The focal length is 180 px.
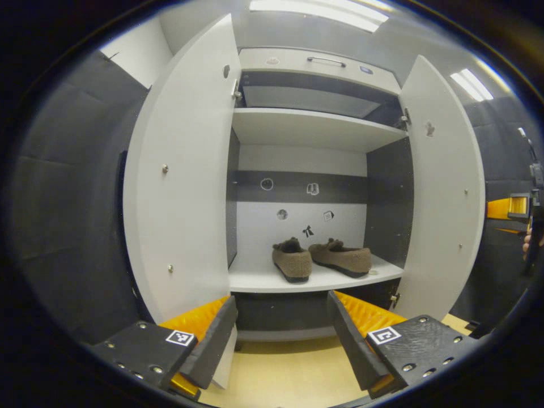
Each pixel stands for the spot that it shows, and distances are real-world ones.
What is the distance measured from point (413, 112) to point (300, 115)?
29.8cm

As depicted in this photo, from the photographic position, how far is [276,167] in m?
0.532

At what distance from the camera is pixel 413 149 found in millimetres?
329

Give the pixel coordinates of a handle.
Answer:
(327, 59)

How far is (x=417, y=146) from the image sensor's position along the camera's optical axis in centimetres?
31.0

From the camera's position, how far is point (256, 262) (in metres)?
0.518

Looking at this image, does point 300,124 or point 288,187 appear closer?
point 300,124

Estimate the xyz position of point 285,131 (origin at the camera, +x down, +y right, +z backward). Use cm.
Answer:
(-20.1, 3.1, -40.7)

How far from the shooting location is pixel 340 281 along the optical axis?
36.5cm

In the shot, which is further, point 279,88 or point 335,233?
point 335,233

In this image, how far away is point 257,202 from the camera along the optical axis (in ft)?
1.769

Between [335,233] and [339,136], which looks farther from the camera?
[335,233]

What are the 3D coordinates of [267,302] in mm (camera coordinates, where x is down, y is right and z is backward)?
(320, -15, -446)

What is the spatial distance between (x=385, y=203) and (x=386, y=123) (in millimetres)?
274

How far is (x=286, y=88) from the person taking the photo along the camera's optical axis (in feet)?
1.268

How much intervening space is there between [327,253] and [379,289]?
245 millimetres

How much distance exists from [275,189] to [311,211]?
13.4 cm

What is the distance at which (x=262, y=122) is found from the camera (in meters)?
0.356
